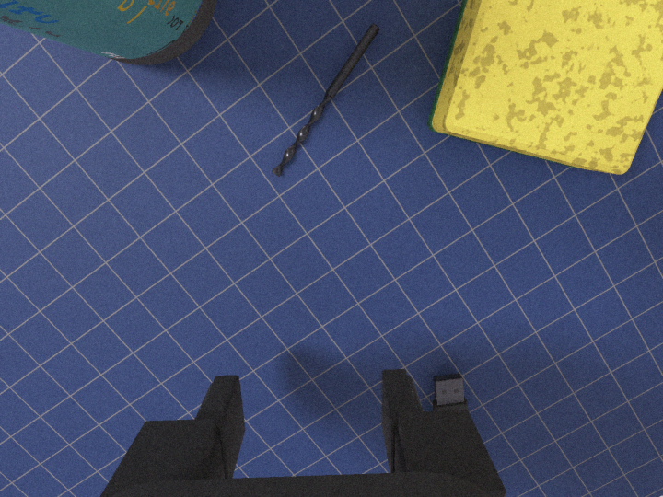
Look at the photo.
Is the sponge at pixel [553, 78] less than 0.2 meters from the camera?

yes

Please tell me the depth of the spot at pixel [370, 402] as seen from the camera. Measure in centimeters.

around 19.4 centimeters

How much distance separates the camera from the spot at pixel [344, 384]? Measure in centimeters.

around 19.1 centimeters

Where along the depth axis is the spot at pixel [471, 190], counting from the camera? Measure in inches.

around 6.6 inches

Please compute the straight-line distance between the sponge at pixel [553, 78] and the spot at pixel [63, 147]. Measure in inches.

around 6.8 inches

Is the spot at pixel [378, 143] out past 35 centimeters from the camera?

no

